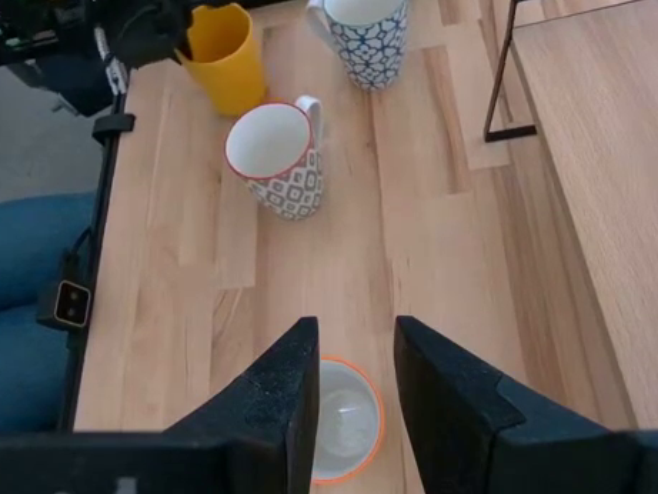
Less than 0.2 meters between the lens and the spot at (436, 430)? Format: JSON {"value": true}
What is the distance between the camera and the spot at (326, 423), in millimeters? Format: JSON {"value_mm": 345}
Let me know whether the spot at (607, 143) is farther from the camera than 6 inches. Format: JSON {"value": true}
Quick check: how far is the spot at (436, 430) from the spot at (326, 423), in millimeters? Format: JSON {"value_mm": 284}
